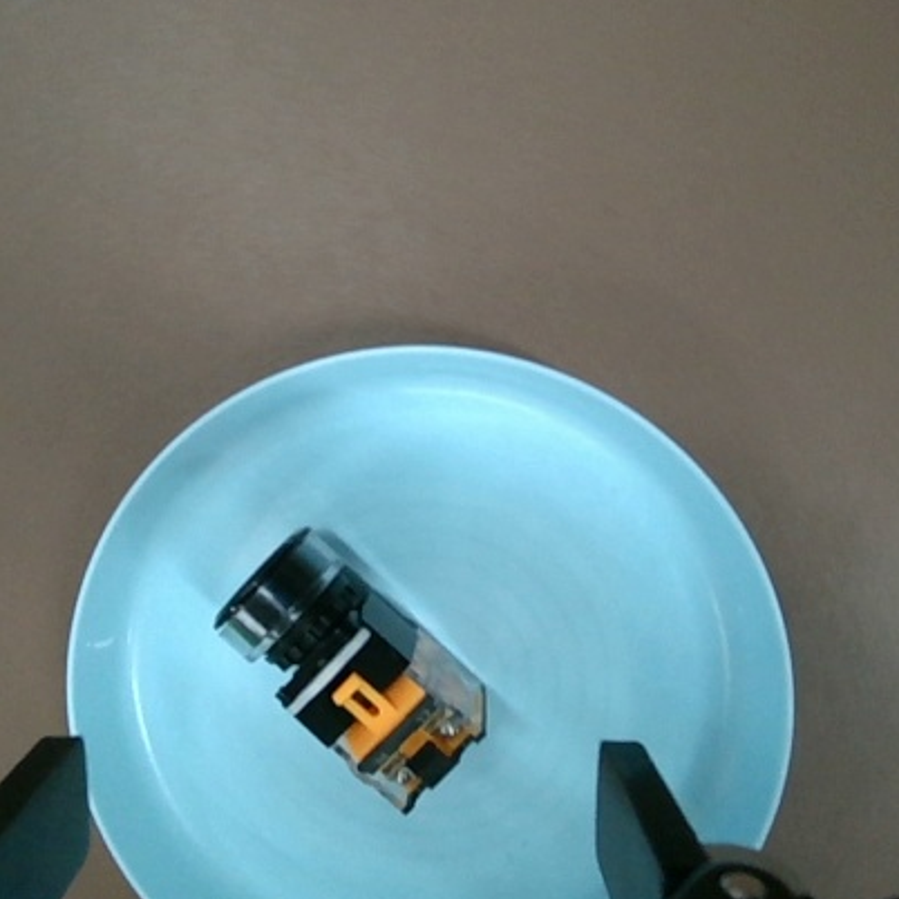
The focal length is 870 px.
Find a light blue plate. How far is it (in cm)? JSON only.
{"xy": [519, 510], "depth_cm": 23.0}
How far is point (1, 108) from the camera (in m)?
0.23
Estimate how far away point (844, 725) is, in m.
0.23
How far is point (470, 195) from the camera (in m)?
0.23
